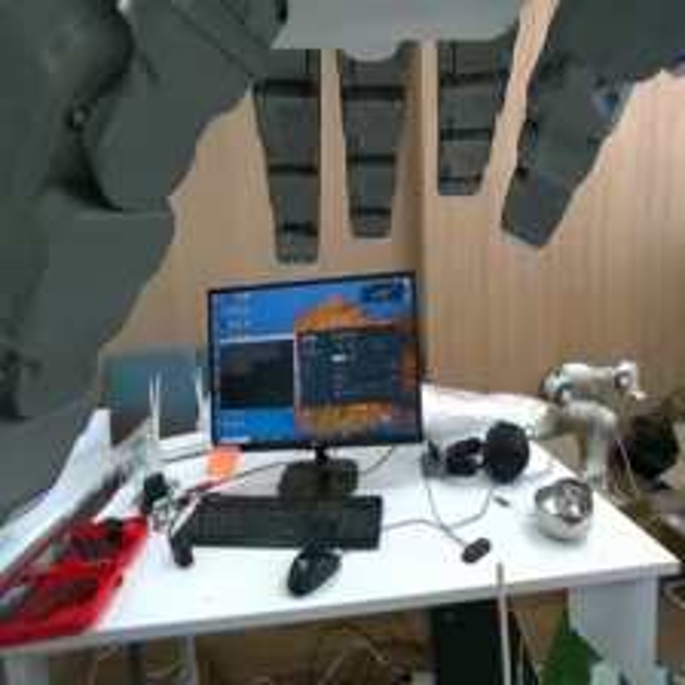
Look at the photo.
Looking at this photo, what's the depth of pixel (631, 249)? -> 2.81 metres
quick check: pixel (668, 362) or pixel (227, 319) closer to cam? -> Pixel (227, 319)
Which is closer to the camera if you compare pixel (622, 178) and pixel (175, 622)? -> Pixel (175, 622)
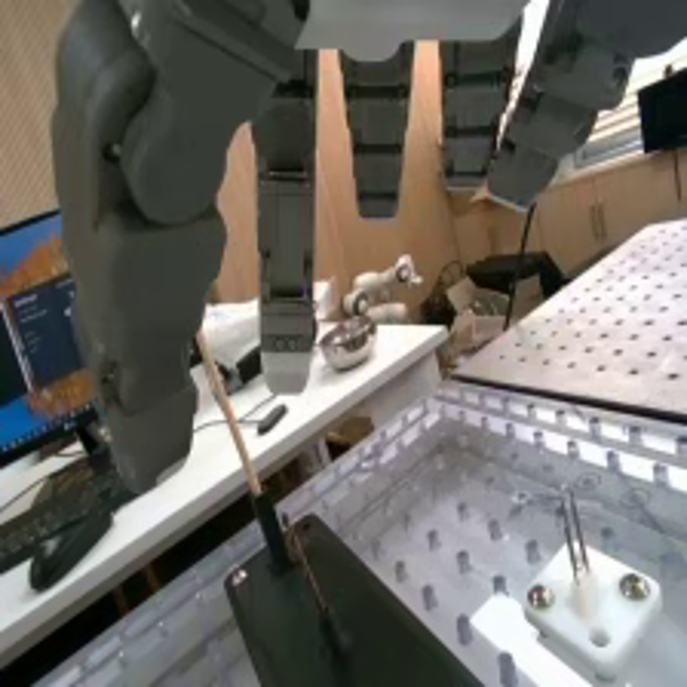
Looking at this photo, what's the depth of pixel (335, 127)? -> 2.98 metres
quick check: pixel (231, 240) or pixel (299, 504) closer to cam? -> Pixel (299, 504)
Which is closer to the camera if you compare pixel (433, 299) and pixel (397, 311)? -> Pixel (397, 311)
